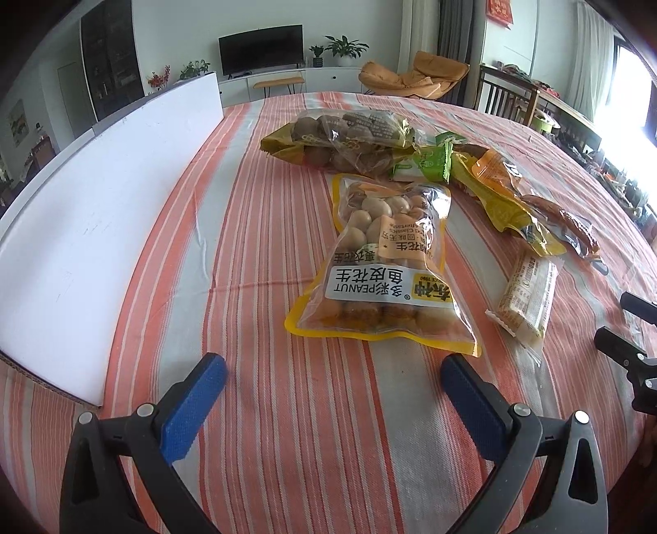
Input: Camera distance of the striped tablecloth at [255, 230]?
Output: 6.8 inches.
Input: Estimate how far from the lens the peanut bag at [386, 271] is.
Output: 4.7 inches.
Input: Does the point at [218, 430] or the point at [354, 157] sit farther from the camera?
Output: The point at [354, 157].
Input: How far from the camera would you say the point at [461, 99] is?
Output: 70.6 inches.
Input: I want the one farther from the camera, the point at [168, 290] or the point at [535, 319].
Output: The point at [168, 290].
